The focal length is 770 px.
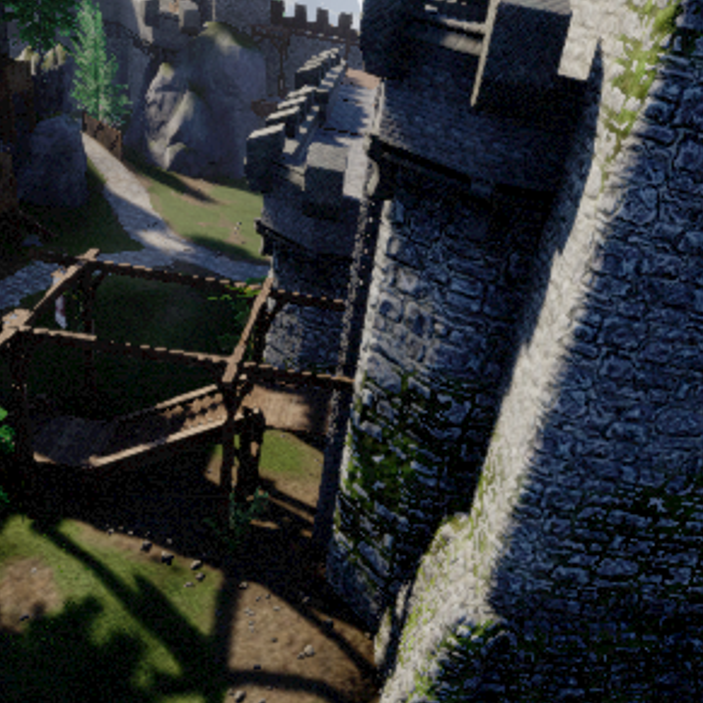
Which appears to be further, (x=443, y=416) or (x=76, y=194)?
(x=76, y=194)

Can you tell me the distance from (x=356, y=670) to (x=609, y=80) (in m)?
16.3

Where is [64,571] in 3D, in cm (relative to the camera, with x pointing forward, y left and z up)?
(2274, 861, -668)

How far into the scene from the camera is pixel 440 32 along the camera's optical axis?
16.7 m

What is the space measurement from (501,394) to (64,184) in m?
43.8

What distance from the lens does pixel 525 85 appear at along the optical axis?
15363 millimetres

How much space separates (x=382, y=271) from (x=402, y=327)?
1.46m

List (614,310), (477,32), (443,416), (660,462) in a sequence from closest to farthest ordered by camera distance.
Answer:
(614,310) → (660,462) → (477,32) → (443,416)

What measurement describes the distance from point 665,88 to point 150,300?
114 feet

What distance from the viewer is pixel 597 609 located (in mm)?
16307

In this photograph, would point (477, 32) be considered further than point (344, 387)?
No

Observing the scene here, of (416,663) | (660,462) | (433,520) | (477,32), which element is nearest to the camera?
(660,462)

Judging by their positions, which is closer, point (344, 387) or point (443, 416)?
point (443, 416)

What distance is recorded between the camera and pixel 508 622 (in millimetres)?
16413

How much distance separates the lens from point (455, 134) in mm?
16912

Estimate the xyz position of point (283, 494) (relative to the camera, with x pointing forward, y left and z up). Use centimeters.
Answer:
(2976, 261, -569)

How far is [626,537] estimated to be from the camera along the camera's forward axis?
15.4m

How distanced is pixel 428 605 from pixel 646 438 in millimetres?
7561

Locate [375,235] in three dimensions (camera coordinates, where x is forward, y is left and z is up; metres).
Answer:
(21.68, -0.70, 2.94)

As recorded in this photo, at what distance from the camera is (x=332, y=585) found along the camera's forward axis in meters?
24.2

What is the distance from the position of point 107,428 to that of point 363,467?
10897mm

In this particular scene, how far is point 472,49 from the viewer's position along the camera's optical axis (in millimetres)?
16053

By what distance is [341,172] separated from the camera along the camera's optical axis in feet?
92.6
